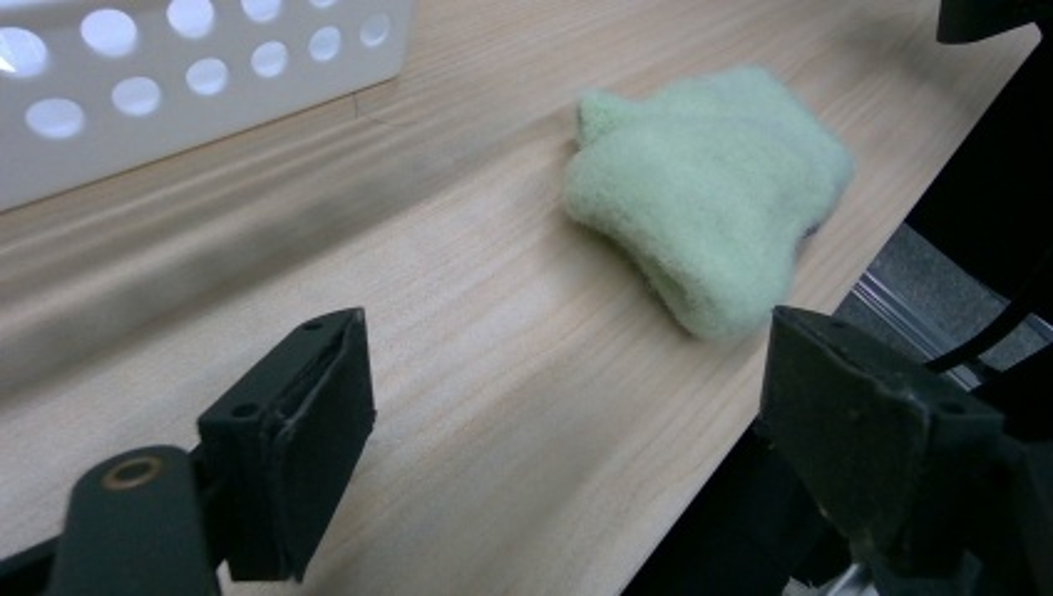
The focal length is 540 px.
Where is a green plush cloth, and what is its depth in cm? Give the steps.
Location: (711, 167)
Edge pixels: (624, 100), (794, 263)
Span in the image = √((794 - 624)² + (263 - 100)²) = 236 px
True span ≈ 7.1 cm
Distance from the camera = focal length × true span / span in the image = 540 × 7.1 / 236 = 16.2 cm
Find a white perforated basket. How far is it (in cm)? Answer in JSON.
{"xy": [137, 78], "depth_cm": 11.0}
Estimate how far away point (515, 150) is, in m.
0.168
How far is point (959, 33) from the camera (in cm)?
20.9
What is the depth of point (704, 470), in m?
0.133
